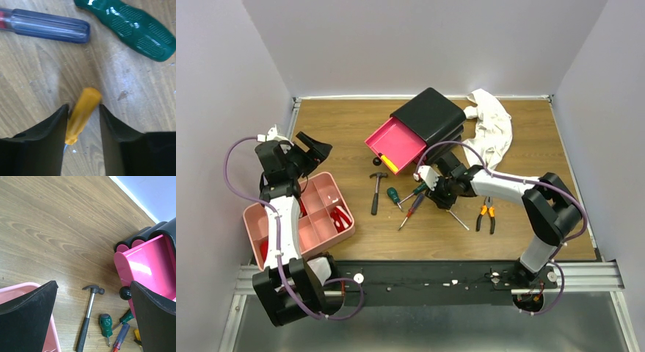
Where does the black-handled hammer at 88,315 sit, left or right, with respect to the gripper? Left.
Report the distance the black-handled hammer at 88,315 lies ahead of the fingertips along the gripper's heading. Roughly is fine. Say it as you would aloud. Six centimetres.
